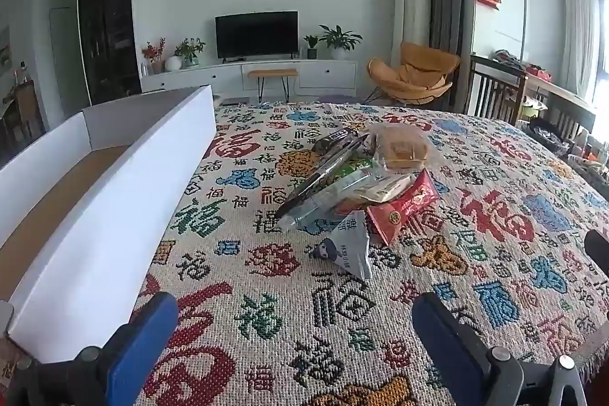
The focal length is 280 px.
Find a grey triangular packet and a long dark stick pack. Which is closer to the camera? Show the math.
Grey triangular packet: pixel (348, 247), depth ≈ 22.5 cm
Long dark stick pack: pixel (326, 171), depth ≈ 32.0 cm
Depths: 22.5 < 32.0
Closer to the camera: grey triangular packet
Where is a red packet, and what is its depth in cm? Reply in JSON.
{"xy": [402, 209], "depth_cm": 26.8}
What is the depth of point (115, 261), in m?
0.18
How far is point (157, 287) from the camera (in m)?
0.22
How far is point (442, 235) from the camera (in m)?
0.27
